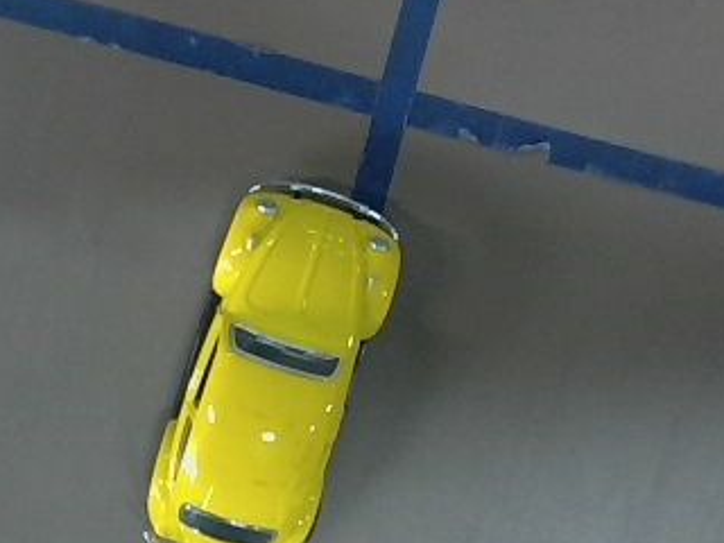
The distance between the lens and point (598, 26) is 0.26 metres.
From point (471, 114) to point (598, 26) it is 0.04 metres.
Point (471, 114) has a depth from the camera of 0.26 metres.
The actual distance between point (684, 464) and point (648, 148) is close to 0.09 metres.
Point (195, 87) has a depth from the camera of 0.26 metres.
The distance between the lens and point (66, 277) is 0.26 metres.
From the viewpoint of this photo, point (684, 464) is 0.28 metres away.
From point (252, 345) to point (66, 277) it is 0.05 metres.
